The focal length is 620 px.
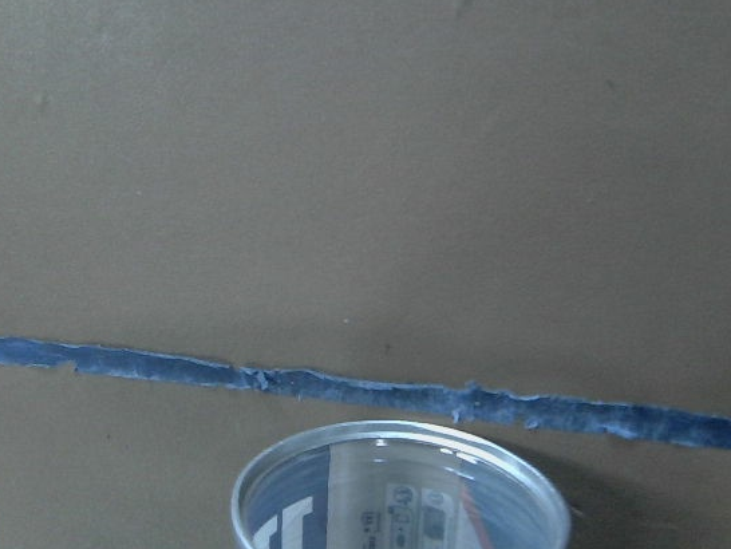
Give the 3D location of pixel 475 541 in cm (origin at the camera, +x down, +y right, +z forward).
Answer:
(7.3, 3.0, 17.3)

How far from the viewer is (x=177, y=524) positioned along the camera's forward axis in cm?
20.3

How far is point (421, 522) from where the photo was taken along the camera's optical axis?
0.18 metres

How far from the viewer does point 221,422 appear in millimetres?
193

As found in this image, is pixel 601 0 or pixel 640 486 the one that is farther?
pixel 640 486

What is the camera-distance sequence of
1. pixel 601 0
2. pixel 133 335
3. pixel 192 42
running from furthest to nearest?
pixel 133 335 → pixel 192 42 → pixel 601 0

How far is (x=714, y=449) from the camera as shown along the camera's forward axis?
167 mm

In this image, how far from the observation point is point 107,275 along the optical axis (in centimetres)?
19.0

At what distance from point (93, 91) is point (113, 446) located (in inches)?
4.41

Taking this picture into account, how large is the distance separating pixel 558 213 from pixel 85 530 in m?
0.18

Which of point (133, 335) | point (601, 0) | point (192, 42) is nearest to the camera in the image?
point (601, 0)

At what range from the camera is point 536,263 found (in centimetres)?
16.6

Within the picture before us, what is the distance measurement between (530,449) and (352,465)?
0.05 metres

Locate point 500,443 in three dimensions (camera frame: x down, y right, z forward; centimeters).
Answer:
(4.8, 3.8, 17.8)

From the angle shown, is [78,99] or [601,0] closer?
[601,0]

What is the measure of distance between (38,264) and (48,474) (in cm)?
7.3

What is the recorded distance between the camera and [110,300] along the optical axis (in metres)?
0.19

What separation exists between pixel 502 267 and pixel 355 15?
0.08 metres

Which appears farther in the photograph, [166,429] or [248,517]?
[166,429]

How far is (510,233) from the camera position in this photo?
0.542ft

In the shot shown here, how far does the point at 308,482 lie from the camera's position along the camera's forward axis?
17.4cm

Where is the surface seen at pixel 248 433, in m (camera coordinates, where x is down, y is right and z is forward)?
(0.049, -0.036, 0.192)

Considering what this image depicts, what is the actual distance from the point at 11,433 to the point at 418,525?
14.0 centimetres
